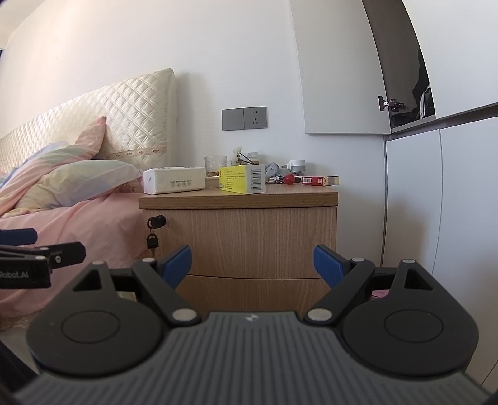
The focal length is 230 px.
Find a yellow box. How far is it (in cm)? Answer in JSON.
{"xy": [242, 178], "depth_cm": 41.6}
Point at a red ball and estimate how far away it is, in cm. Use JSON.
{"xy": [289, 178], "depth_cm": 63.5}
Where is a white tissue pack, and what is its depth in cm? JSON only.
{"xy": [174, 180], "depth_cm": 51.3}
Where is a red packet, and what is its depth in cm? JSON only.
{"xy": [317, 180], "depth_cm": 53.5}
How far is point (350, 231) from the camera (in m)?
0.854
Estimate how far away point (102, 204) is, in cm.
48.2
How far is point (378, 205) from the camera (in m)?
0.828
